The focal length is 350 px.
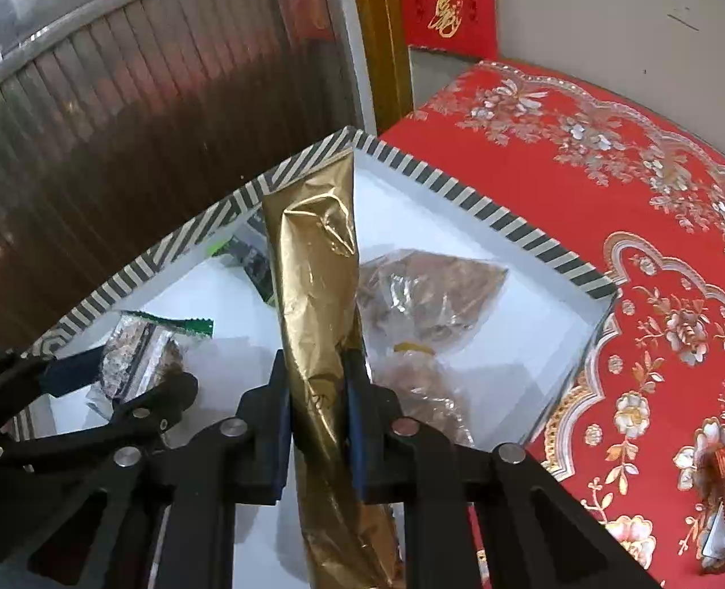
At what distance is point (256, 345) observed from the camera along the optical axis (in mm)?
195

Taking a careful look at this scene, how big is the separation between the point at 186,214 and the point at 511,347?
16.24 inches

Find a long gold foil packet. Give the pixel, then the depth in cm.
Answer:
[318,295], 11.1 cm

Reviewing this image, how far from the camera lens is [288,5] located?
13.84 inches

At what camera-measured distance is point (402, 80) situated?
1.830 feet

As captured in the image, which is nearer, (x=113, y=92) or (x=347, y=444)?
(x=347, y=444)

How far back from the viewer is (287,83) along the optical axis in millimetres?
433

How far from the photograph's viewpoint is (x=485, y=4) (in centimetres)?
35.7

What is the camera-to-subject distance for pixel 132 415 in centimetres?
10.7

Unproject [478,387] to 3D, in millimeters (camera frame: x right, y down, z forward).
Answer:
(60, 48, 170)

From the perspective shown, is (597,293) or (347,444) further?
(597,293)

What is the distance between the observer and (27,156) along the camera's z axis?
0.670 feet

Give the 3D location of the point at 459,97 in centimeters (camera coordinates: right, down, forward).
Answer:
(11.7, -21.9, 34.3)

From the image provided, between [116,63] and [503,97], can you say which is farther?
[503,97]

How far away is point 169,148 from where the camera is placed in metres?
0.344

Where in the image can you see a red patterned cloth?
[647,215]

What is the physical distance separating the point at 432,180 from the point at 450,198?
1.8 centimetres

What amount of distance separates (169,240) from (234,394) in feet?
0.362

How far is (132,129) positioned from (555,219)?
0.421 metres
